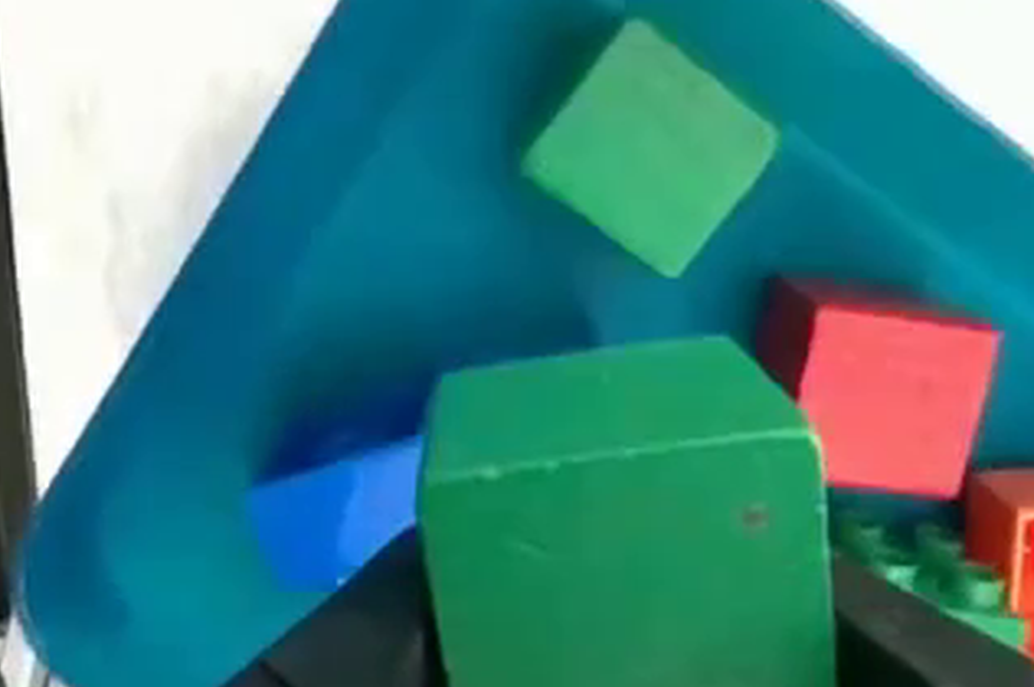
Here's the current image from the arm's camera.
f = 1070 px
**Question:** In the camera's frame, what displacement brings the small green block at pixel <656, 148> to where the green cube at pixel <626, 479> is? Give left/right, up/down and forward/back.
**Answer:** Left by 1 centimeter, down by 4 centimeters, back by 8 centimeters.

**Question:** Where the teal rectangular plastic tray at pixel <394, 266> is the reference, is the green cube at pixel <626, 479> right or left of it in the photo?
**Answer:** Right.

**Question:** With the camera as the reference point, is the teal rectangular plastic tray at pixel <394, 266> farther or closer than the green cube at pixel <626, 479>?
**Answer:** Farther.

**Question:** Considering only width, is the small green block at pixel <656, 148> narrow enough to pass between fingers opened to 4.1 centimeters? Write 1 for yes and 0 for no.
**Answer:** 1

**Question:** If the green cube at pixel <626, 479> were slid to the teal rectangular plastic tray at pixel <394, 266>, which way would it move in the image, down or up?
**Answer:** Up.

